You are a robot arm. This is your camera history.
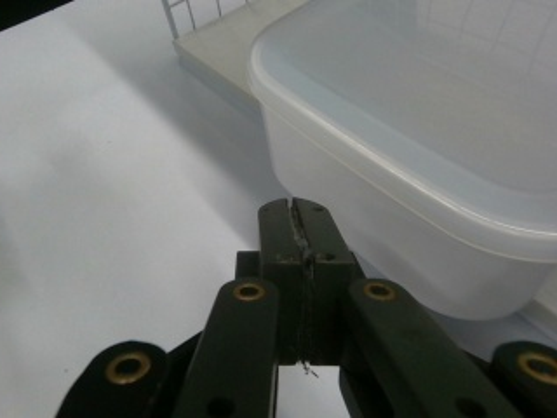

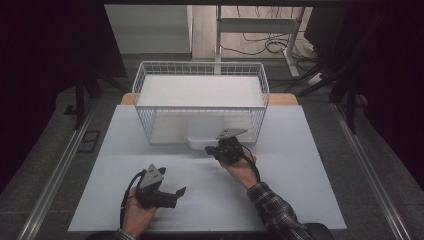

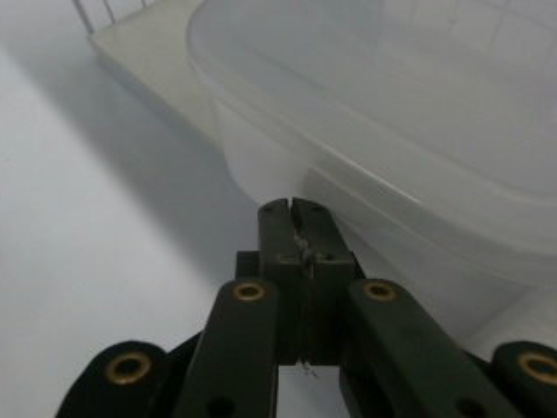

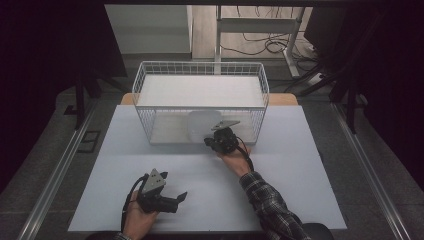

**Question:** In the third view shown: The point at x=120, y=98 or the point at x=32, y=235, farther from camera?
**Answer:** The point at x=120, y=98

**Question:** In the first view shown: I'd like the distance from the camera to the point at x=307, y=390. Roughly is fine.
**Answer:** 14 cm

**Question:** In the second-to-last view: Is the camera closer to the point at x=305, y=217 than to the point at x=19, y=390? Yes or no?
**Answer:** Yes

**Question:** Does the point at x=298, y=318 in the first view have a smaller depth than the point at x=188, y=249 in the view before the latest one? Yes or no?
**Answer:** Yes

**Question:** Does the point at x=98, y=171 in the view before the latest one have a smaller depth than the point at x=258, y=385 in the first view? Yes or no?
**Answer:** No

